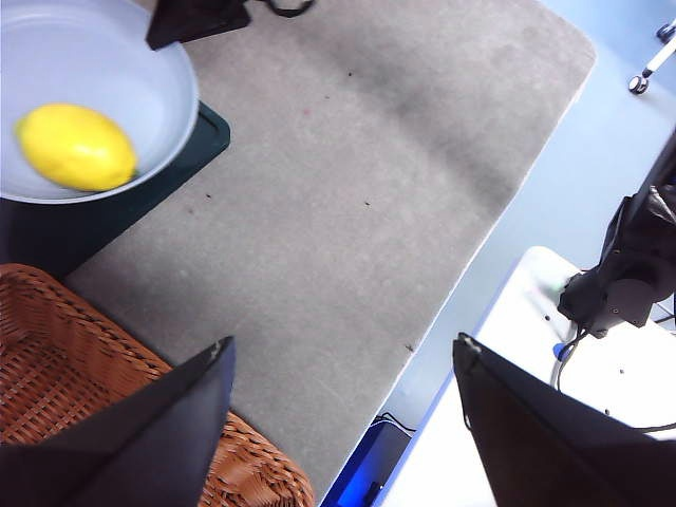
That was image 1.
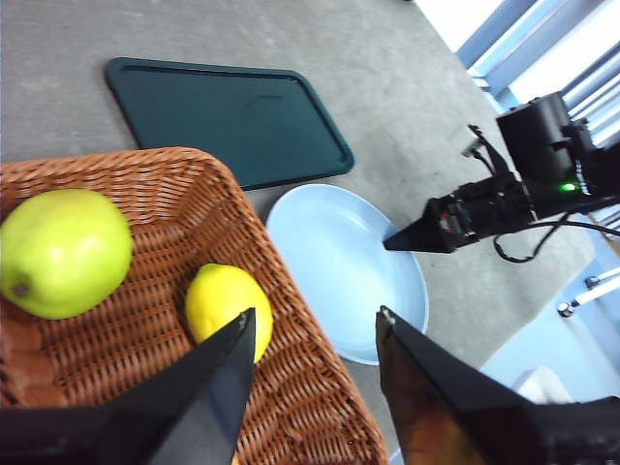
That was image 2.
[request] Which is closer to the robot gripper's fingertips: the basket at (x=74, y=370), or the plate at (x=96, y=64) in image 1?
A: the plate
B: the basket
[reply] B
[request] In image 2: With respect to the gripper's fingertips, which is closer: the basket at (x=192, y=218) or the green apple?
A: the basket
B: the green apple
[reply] B
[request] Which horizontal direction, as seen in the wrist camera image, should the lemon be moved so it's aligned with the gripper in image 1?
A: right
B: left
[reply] A
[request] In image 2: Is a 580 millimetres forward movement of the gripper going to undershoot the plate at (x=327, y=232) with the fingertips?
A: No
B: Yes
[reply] A
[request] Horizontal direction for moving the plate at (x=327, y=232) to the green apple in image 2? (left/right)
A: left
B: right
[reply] A
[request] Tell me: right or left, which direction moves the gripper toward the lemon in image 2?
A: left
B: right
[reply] A
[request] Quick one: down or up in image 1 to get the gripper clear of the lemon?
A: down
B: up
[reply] A
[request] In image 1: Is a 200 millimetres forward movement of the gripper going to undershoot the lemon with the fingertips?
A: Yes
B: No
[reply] A
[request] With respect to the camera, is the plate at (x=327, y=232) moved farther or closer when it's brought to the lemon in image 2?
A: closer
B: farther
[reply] A
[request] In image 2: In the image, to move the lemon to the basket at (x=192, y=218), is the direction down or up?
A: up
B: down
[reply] A
